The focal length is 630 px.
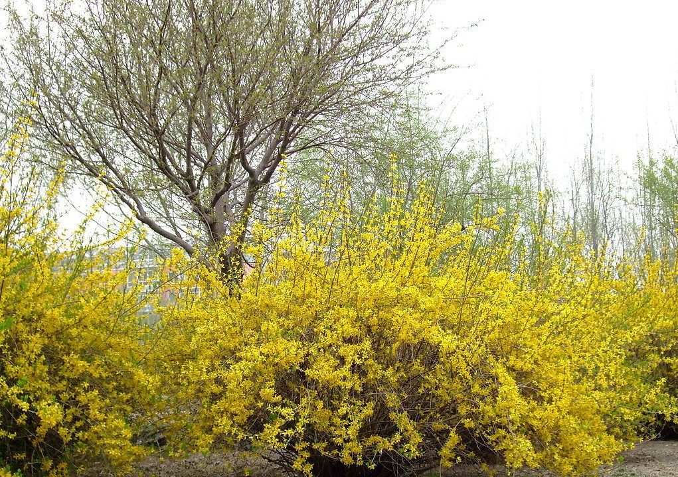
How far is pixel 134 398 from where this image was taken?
167 inches

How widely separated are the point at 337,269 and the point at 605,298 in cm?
257

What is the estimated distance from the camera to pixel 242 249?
481cm

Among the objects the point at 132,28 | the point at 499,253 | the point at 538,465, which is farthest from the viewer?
the point at 132,28

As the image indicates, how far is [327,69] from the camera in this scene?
718cm

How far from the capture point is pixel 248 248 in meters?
4.41

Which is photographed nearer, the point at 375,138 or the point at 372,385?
the point at 372,385

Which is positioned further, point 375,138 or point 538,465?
point 375,138

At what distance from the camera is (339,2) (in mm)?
7316

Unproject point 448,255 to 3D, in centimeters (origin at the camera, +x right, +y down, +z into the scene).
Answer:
(95, 14, 548)

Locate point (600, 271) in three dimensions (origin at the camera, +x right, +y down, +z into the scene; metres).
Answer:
(2.61, 0.32, 6.32)

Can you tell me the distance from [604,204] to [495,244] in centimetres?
1001

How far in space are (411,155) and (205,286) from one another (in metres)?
4.13

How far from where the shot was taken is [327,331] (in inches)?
154

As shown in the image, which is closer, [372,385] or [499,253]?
[372,385]

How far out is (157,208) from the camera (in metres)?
8.52

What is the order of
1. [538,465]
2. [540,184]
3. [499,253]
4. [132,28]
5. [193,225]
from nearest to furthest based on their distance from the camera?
1. [538,465]
2. [499,253]
3. [132,28]
4. [193,225]
5. [540,184]

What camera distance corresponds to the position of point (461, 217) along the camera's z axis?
32.9 feet

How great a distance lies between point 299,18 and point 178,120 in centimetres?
184

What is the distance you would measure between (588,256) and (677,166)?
11.7 m

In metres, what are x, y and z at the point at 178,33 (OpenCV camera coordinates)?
(-1.76, -2.26, 6.98)

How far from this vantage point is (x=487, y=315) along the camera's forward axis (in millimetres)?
4180

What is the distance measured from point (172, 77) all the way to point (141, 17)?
76 cm
